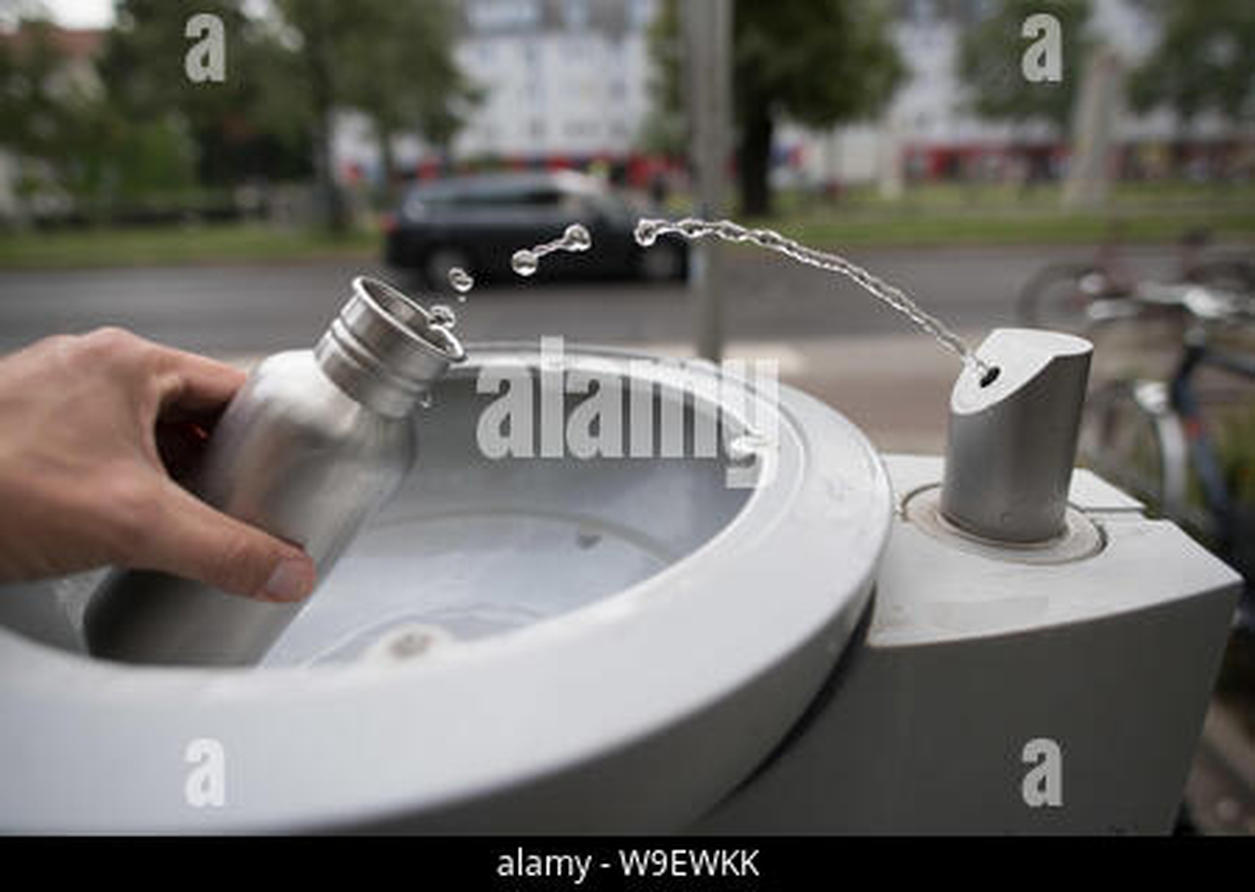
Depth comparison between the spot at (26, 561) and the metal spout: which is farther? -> The metal spout
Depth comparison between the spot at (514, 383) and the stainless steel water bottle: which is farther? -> The spot at (514, 383)
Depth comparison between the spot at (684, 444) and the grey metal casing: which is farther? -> The spot at (684, 444)
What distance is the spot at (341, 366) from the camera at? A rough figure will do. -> 46 cm
